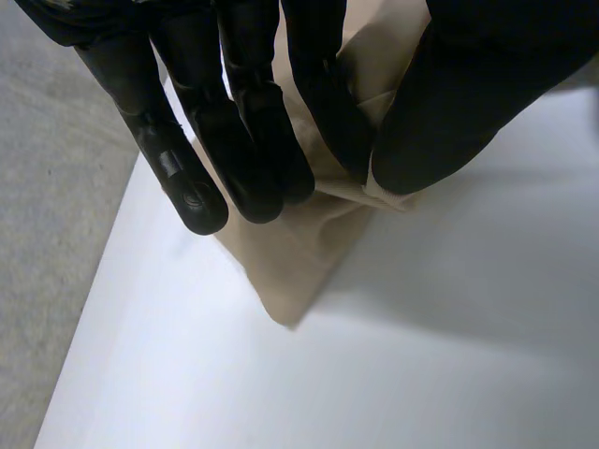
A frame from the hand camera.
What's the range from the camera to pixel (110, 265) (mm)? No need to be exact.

447 millimeters.

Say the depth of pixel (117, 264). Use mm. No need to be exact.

438 millimeters.

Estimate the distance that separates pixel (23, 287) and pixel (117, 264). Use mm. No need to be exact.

104 millimeters.

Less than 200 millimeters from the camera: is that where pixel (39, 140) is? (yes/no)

No.

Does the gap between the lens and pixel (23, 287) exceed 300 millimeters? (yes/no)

Yes.

